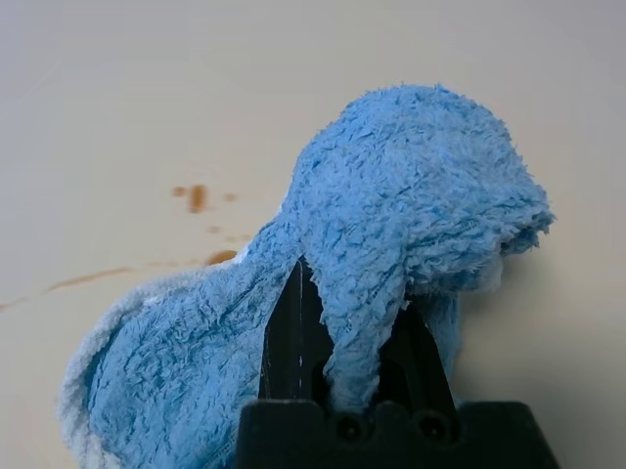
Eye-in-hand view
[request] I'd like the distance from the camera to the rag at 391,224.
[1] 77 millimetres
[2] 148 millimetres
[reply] 1
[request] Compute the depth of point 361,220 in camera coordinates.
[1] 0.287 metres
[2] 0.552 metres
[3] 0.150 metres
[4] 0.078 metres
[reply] 4
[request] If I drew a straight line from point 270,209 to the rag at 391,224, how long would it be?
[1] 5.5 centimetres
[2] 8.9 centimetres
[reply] 2
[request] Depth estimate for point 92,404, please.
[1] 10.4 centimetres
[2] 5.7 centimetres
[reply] 1
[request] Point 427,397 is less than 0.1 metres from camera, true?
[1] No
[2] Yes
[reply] 2
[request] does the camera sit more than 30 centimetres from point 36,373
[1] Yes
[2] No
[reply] 2
